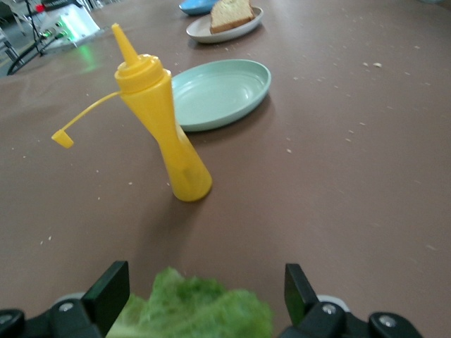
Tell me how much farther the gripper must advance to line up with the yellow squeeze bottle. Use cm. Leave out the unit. 7
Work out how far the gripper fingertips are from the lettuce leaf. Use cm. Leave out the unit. 7
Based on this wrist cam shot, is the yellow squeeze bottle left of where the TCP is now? Yes.
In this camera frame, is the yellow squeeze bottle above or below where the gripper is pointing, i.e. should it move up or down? up
